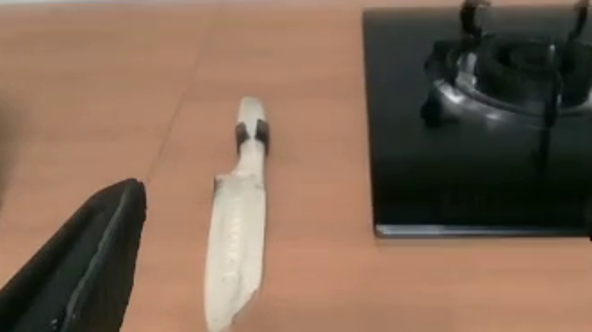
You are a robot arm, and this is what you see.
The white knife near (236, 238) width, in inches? A gripper closing on the white knife near (236, 238) needs an opening of about 1.5 in.
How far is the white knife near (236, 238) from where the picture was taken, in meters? The z-distance from the camera to the white knife near (236, 238) is 0.403 m.
